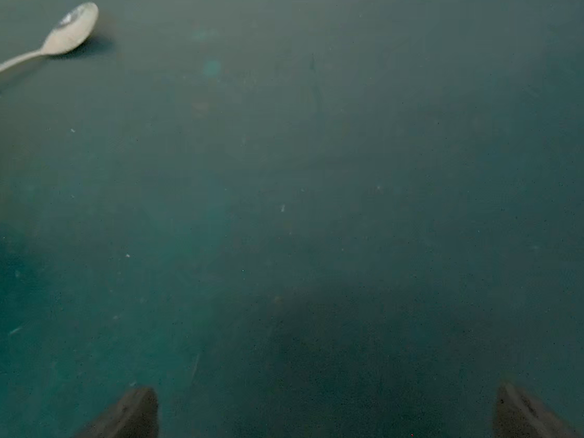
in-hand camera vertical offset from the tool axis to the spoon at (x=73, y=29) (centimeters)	up 8.4
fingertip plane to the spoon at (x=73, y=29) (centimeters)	24.1
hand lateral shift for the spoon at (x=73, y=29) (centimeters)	left 19.1
